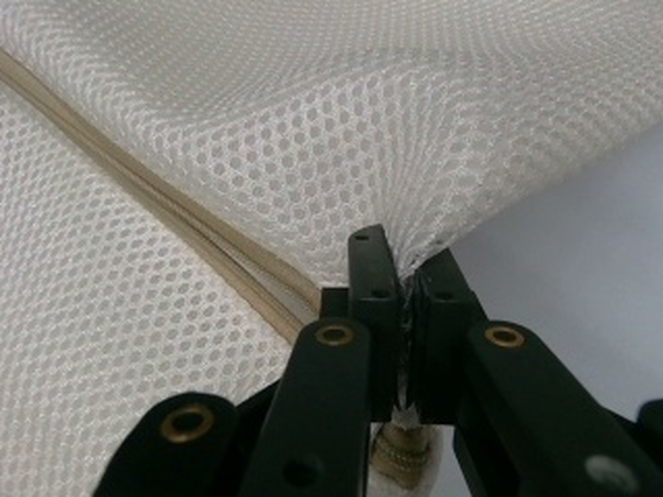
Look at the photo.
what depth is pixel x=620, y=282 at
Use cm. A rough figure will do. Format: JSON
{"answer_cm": 16}
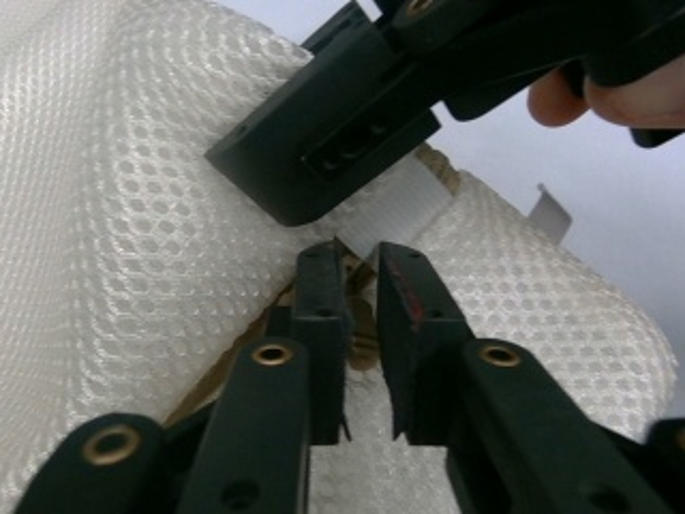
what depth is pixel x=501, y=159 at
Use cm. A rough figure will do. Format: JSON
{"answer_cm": 24}
